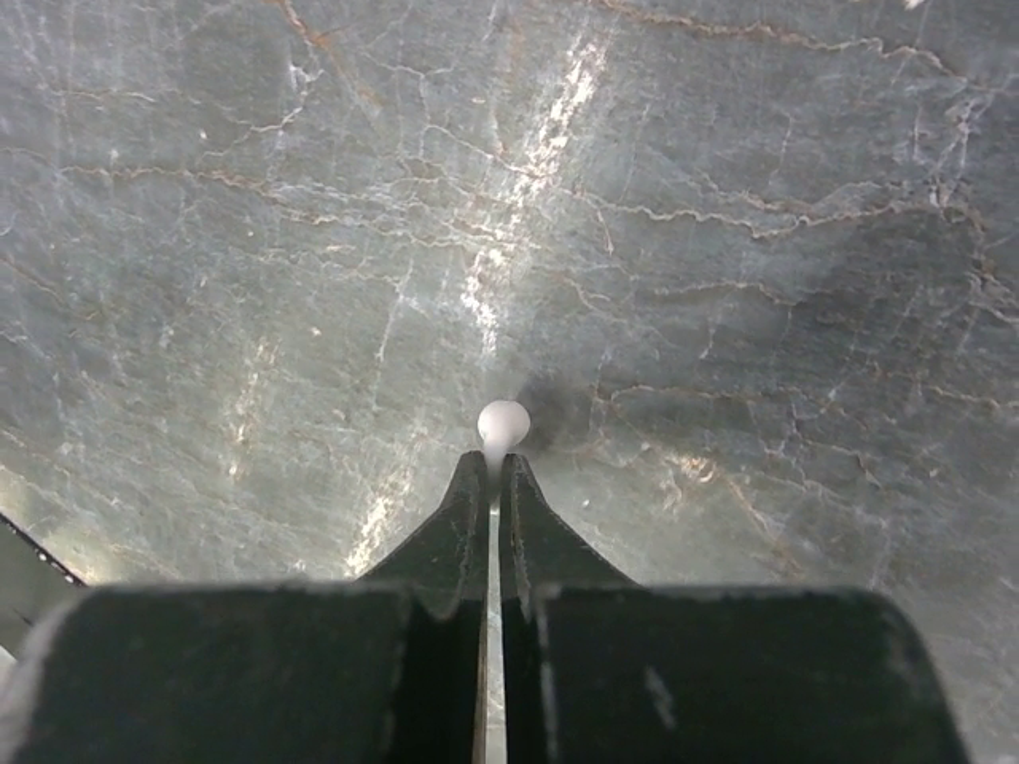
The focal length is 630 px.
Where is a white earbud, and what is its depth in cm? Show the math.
Location: (503, 422)
Edges: (478, 420), (514, 446)
Apparent span = √((514 − 478)² + (446 − 420)²) = 44 px
Actual span ≈ 1.1 cm
Distance = focal length × actual span ÷ apparent span = 630 × 1.1 ÷ 44 = 15.8 cm
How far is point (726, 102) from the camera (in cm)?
11.9
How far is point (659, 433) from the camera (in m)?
0.151
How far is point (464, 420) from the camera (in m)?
0.174
